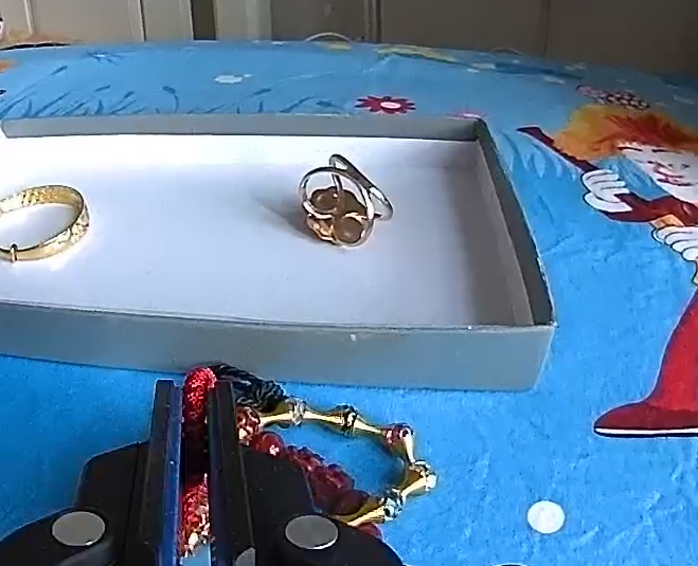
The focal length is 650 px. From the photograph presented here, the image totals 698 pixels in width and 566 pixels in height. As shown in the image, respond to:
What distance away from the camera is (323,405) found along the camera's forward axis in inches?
9.06

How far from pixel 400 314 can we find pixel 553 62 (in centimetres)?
38.8

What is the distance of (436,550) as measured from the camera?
0.611 ft

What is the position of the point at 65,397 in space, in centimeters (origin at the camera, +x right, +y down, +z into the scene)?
(-10.4, 4.4, 22.5)

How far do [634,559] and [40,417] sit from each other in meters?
0.211

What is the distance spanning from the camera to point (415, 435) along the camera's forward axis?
0.222m

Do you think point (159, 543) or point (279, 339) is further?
point (279, 339)

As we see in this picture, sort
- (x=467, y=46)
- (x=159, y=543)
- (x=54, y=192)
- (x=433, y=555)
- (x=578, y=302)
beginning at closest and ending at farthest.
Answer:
(x=159, y=543)
(x=433, y=555)
(x=578, y=302)
(x=54, y=192)
(x=467, y=46)

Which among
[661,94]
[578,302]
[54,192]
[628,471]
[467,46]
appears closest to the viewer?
[628,471]

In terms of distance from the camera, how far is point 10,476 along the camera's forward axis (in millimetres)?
193

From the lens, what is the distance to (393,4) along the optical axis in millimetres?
849

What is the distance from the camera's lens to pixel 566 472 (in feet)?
0.688

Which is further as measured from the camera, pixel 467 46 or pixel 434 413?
pixel 467 46

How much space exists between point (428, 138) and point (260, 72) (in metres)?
0.201

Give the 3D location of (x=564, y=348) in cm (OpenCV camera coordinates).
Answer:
(9.0, 2.7, 25.9)

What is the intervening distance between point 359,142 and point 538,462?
209 mm

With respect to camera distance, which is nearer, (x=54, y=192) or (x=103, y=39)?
(x=54, y=192)

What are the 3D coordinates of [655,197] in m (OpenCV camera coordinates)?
(0.185, -0.047, 0.358)

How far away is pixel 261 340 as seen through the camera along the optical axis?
0.726 feet

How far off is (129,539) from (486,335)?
0.161 meters

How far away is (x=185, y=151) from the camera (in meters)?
0.357

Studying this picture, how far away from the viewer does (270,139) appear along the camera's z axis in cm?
35.8

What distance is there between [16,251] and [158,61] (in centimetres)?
29.1
